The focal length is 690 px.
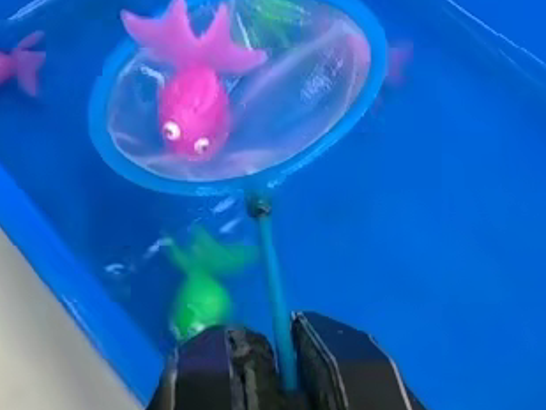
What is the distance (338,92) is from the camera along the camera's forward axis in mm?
175

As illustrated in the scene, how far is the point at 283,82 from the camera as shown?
0.600 feet

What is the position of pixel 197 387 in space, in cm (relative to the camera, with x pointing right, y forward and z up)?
(-0.8, 6.9, -1.9)

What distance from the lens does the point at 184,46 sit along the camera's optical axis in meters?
0.191

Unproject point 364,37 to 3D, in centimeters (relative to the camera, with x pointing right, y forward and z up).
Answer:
(2.3, 18.1, 4.2)

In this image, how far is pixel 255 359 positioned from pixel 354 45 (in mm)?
121

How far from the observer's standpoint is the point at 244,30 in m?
0.194

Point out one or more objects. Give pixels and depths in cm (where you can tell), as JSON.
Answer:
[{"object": "pink fish", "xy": [186, 71], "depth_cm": 18.7}, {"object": "net", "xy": [241, 82]}]

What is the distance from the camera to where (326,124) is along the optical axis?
17.0 cm

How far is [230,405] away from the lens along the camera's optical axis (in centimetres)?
6.7

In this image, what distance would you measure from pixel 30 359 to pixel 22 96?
101 millimetres

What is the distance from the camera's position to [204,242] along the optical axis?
224 mm

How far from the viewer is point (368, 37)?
181 millimetres

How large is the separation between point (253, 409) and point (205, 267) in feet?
0.495
